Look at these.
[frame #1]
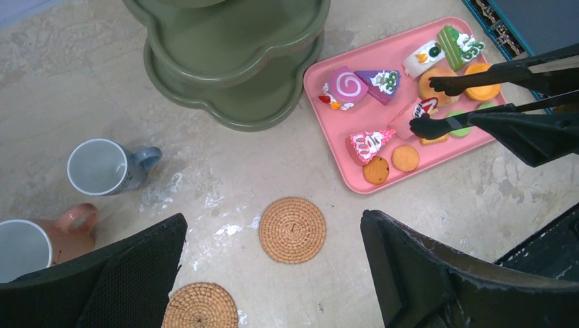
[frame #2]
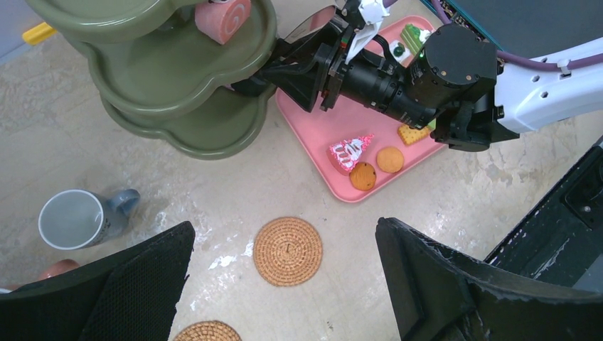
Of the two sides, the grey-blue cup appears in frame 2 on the left.
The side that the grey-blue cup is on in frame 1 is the left.
